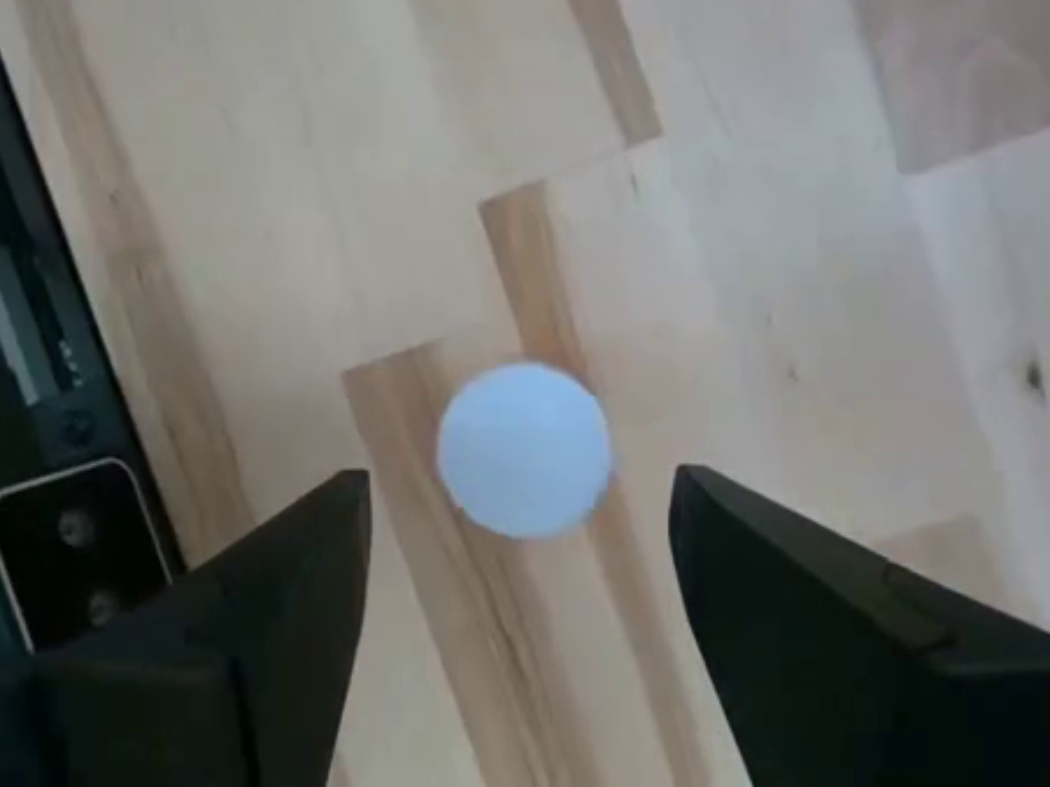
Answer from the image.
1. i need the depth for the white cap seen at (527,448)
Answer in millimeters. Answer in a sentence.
From where the picture was taken, the white cap seen at (527,448) is about 113 millimeters away.
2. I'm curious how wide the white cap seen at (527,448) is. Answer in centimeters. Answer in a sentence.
To grasp the white cap seen at (527,448), the gripper must open about 2.6 centimeters.
